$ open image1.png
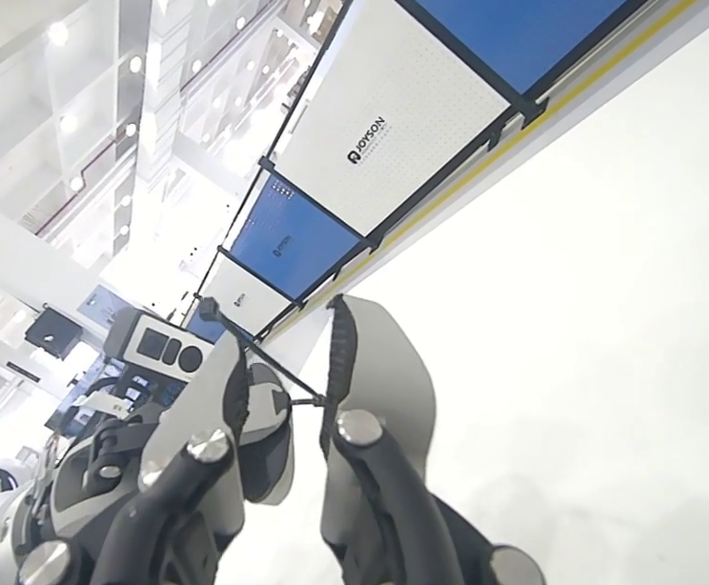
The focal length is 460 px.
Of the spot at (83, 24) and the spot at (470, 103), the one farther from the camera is the spot at (83, 24).
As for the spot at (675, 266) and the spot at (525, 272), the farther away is the spot at (525, 272).
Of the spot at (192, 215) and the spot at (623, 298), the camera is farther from the spot at (192, 215).
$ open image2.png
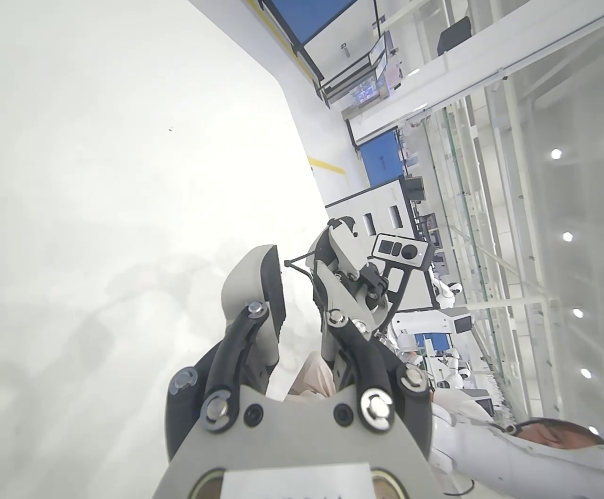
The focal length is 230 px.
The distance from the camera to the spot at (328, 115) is 3.0 m.
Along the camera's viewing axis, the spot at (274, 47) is 2.0 m out.
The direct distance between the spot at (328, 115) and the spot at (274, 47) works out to 1.2 m.
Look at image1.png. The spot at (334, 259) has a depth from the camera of 3.6 m.
